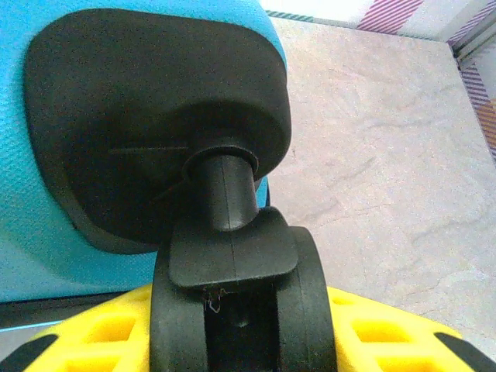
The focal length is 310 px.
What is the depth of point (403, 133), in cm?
47.0
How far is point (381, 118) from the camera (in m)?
0.468
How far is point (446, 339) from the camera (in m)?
0.060
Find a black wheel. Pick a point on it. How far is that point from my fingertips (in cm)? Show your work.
Where the fingertips would meet: pixel (246, 302), depth ≈ 9.3 cm
Black wheel: pixel (307, 349), depth ≈ 6.3 cm
Forward = object depth − fingertip depth = 6.3 − 9.3 = -3.0 cm
Right of the fingertips ≈ 1.2 cm
Down from the fingertips ≈ -0.1 cm
Distance = √(forward² + right² + down²) = √((-3.0)² + 1.2² + (-0.1)²) = 3.2 cm
